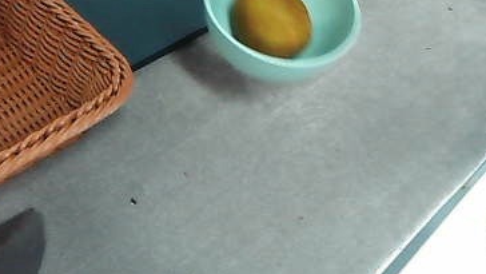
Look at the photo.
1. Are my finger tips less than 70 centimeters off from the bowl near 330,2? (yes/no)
Yes.
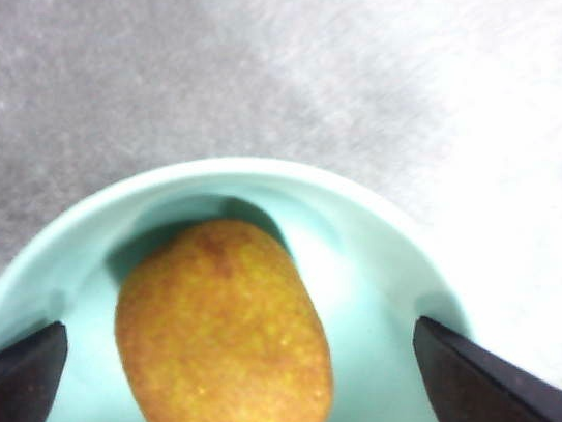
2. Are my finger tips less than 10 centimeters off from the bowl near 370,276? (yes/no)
Yes.
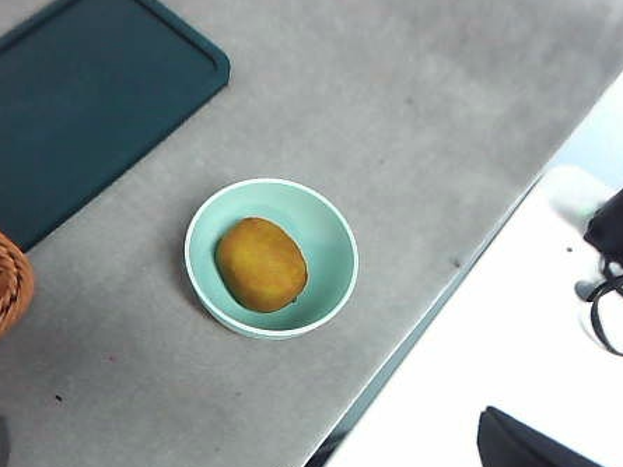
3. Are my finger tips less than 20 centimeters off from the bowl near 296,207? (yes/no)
No.
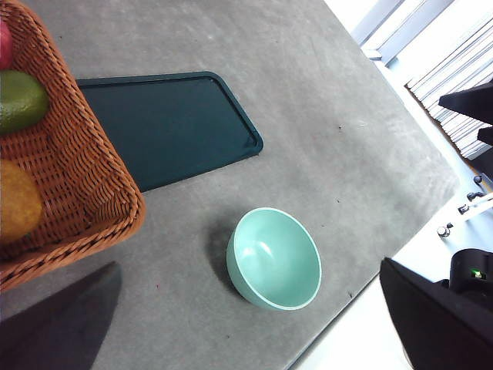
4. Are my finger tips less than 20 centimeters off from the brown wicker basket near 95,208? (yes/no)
No.
